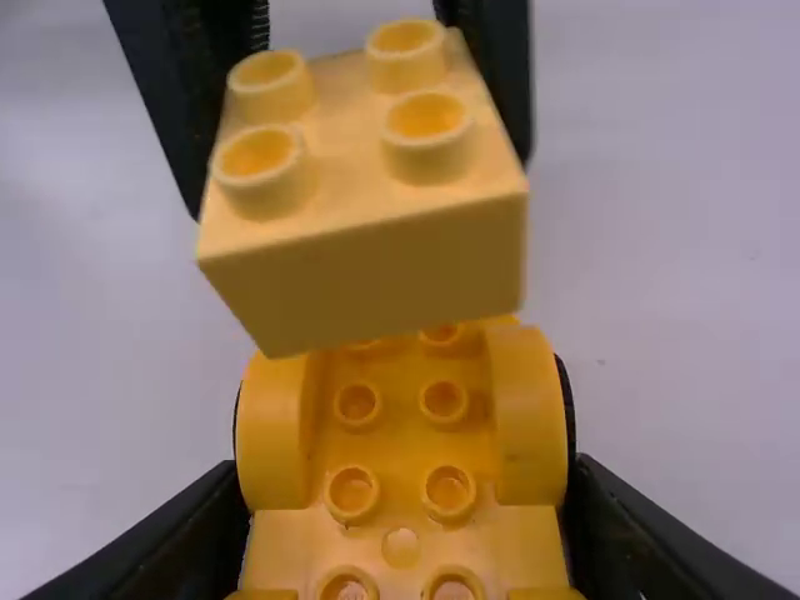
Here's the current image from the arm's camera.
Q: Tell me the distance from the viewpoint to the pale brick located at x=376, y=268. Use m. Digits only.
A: 0.05
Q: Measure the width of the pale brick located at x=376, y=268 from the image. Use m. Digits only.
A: 0.03
